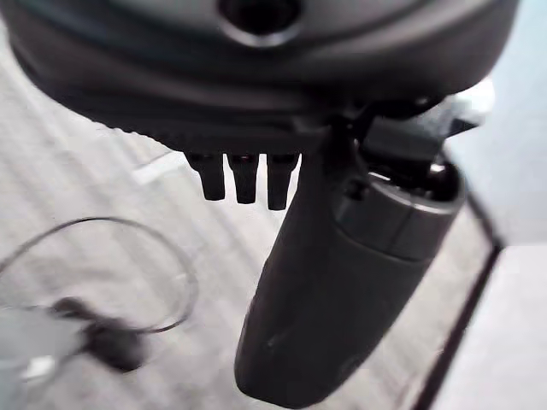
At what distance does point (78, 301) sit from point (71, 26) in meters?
0.57

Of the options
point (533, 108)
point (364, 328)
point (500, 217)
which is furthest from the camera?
point (500, 217)

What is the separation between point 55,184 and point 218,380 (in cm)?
51.3

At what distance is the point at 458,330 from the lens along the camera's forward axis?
0.94 metres

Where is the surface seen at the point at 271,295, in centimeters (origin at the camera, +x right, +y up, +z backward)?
(-0.1, -2.6, -8.3)

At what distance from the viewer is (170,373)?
508mm

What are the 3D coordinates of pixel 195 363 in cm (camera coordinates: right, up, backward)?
(-16.3, -30.6, -53.0)

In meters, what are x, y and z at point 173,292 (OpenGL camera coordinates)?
(-0.209, -0.162, -0.535)

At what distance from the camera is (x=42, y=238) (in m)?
0.47

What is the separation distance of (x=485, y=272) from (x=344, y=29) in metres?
1.38

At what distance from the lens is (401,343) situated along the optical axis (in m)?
0.80

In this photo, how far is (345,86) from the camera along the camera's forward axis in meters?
0.05

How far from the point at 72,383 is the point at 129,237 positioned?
26.5cm

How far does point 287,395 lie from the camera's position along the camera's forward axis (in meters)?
0.11

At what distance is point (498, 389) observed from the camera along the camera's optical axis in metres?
0.71

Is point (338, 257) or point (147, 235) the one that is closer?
point (338, 257)

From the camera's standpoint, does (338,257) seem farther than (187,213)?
No

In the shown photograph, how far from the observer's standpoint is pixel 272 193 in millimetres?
137

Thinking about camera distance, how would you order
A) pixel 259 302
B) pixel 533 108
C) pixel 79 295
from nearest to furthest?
pixel 259 302, pixel 79 295, pixel 533 108

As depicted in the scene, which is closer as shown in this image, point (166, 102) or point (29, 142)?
point (166, 102)

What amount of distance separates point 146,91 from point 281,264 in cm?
5.6

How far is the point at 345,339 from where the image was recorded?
0.08 meters
